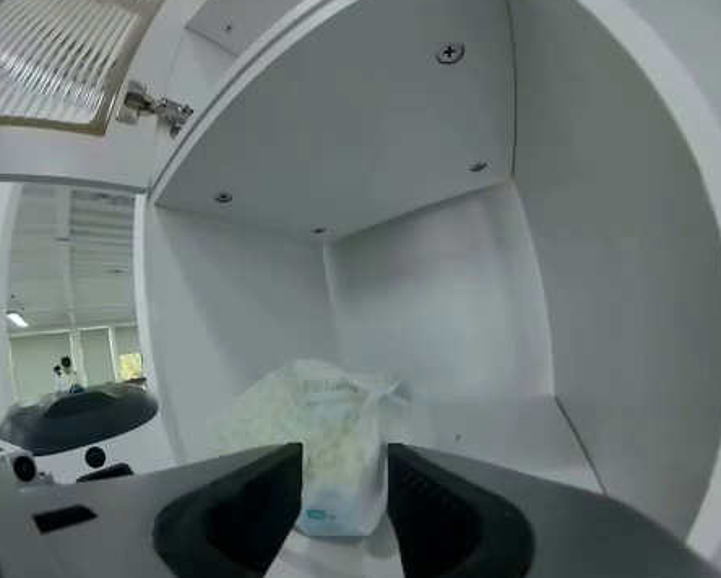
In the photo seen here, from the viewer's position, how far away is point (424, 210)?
29.5 cm

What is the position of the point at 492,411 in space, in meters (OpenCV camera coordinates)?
(0.135, 0.117, 0.211)

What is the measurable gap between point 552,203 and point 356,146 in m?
0.137

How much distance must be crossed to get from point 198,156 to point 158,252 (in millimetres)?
83

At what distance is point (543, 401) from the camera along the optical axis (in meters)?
0.198

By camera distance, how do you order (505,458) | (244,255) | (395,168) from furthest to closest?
(244,255), (395,168), (505,458)

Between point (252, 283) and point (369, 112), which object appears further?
point (252, 283)

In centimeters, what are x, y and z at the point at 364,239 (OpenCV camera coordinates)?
(0.6, -6.7, 33.4)

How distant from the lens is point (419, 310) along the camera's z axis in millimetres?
294

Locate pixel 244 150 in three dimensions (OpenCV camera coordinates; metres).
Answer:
(-0.074, -0.094, 0.145)

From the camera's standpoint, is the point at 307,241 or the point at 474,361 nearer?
the point at 474,361

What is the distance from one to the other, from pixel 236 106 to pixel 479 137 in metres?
0.168

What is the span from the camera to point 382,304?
1.044 feet

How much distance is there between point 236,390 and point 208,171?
0.587 feet

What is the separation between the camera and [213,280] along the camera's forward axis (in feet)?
0.647

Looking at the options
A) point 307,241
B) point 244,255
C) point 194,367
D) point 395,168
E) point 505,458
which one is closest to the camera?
point 505,458

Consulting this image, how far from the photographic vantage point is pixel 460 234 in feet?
0.900

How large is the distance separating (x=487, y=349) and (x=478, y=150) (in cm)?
19.6

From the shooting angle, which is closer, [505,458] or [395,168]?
[505,458]

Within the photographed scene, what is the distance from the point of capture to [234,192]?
0.606ft

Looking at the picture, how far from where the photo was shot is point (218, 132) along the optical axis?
0.123 metres

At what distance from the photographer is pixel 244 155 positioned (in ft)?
0.489

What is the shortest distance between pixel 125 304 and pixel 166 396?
4.718 m
